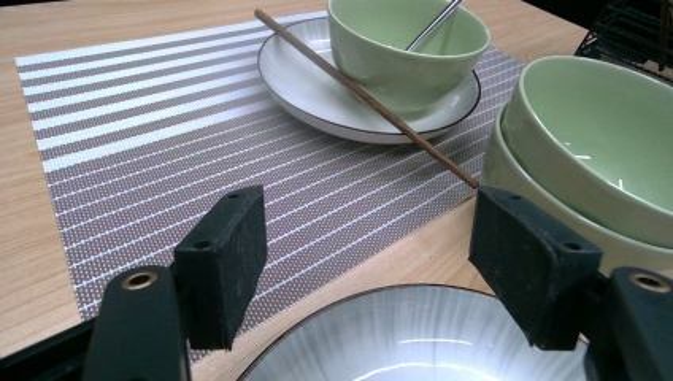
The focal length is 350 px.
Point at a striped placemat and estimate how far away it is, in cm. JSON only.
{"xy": [162, 126], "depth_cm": 25.0}
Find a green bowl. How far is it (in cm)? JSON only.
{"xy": [407, 78], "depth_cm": 23.0}
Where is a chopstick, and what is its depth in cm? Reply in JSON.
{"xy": [399, 123], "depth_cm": 22.5}
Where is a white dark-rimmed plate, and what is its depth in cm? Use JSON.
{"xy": [307, 91], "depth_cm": 29.0}
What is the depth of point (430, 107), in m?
0.27
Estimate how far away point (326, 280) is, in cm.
18.6
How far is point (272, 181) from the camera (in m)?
0.23
